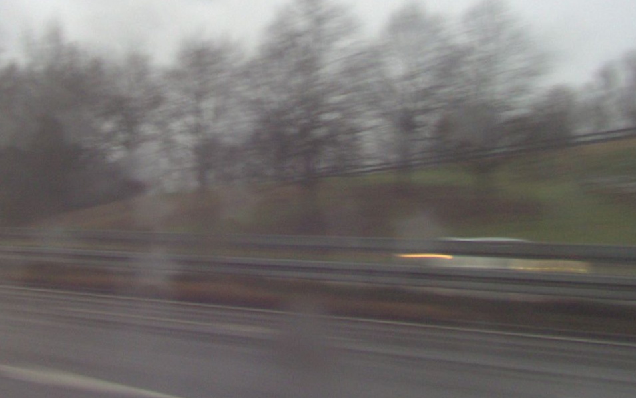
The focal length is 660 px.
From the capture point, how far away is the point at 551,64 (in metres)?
37.7

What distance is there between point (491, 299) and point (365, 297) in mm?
1943

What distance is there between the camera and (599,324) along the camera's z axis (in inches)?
397

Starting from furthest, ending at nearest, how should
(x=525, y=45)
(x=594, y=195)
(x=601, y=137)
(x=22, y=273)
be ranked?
(x=601, y=137)
(x=594, y=195)
(x=525, y=45)
(x=22, y=273)

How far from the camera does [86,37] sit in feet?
7.07

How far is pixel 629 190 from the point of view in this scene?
40.8 m

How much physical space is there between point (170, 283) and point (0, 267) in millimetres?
4881

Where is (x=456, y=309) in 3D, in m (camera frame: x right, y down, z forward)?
(2.01, 1.59, 10.58)

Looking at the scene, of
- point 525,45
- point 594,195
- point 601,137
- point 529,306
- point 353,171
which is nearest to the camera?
point 529,306

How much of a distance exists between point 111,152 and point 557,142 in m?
29.5

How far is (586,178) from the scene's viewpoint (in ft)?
150

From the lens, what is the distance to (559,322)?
10.2m

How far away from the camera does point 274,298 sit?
37.8ft

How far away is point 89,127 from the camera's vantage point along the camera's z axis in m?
44.1

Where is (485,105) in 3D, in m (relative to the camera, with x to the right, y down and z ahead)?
(9.13, -5.10, 39.54)

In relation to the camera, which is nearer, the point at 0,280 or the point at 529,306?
the point at 529,306

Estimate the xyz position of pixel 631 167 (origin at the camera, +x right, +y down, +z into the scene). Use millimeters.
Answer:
(18003, -1831, 43310)

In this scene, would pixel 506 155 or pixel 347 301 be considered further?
pixel 506 155

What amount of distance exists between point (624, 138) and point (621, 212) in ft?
40.7

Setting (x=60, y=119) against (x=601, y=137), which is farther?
(x=601, y=137)

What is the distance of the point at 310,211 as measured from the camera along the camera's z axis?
126 feet

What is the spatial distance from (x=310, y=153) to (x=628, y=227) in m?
15.9

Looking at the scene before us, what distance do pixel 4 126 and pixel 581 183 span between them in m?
40.8
